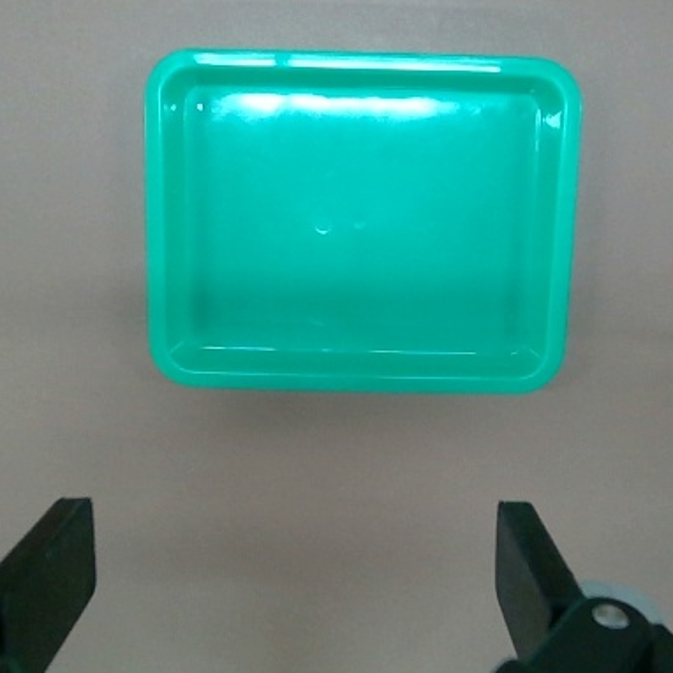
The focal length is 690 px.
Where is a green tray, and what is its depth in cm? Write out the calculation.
Pixel: (360, 214)
Edges: (148, 216), (570, 227)
Apparent size = sqrt((570 - 148)^2 + (227 - 216)^2) = 422 px
Physical size: about 32.6 cm
Depth = focal length * physical size / apparent size = 690 * 32.6 / 422 = 53.3 cm
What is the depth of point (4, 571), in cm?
11.8
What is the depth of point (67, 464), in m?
0.583
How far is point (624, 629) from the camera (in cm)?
10.1
